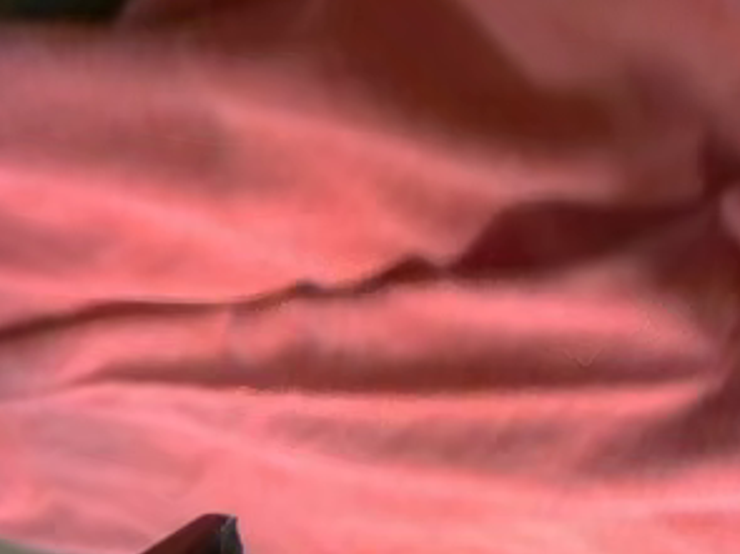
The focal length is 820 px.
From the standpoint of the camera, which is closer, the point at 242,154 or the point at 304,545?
the point at 242,154

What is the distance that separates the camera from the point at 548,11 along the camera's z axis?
102 millimetres

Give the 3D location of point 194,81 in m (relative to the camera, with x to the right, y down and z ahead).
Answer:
(-0.027, -0.031, 0.135)

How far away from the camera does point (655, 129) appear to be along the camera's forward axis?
103 millimetres

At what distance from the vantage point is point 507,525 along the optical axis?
0.187 m

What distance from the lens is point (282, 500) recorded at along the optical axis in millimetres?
249

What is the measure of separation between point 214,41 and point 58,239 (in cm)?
8.3

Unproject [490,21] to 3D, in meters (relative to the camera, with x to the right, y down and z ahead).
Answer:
(0.016, -0.034, 0.108)

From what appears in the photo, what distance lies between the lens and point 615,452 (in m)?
0.127

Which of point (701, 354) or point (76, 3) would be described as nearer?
point (701, 354)

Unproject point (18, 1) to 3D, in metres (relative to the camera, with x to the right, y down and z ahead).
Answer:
(-0.068, -0.055, 0.177)

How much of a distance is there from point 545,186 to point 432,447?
5.8cm

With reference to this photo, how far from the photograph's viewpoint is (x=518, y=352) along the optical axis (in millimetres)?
132

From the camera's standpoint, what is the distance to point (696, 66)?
0.310 feet

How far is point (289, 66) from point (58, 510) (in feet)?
0.980

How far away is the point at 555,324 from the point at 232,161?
62 mm

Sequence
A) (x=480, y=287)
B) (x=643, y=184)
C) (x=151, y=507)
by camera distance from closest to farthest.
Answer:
(x=643, y=184), (x=480, y=287), (x=151, y=507)

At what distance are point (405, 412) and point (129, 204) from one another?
0.066m

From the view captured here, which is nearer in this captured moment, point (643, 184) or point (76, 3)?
point (643, 184)

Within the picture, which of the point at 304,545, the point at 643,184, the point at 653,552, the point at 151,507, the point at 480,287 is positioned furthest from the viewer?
the point at 151,507

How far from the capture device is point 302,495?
9.37 inches

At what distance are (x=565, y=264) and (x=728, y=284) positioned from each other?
0.025m

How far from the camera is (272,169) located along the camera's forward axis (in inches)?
5.58
